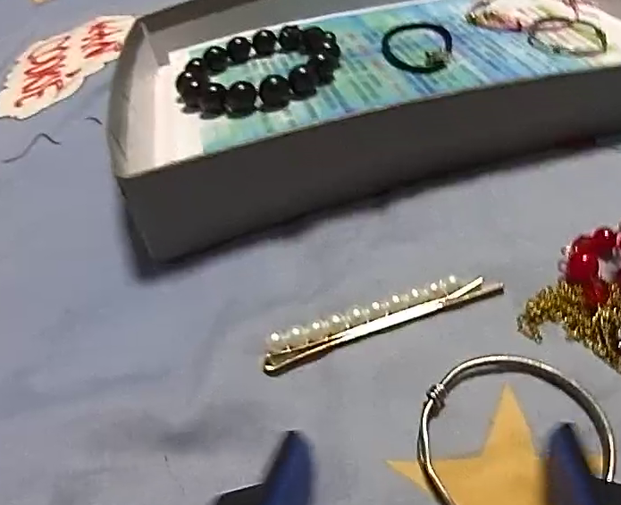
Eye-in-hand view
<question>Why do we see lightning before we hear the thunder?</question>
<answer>Light travels much faster than sound, so the flash reaches us first.</answer>
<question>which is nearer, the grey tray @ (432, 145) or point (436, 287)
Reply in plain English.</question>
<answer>Point (436, 287) is nearer the lens.</answer>
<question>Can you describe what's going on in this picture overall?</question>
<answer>Several pieces of jewelry and accessories are spread over a bluish-grey cloth with printed designs, including a yellow star. An open grey box at the top holds a black beaded bracelet and some thin loops, while a pearl-studded pin, a metal bangle, and some red beads with a gold-colored chain lie outside it. Two dark gripper tips poke in at the bottom edge.</answer>
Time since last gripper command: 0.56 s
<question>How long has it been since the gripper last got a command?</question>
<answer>It has been 0.56 s since the last gripper command.</answer>
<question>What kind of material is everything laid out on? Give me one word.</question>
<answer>Fabric</answer>
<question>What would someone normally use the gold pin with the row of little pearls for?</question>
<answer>It is normally used to hold hair in place while adding some decoration.</answer>
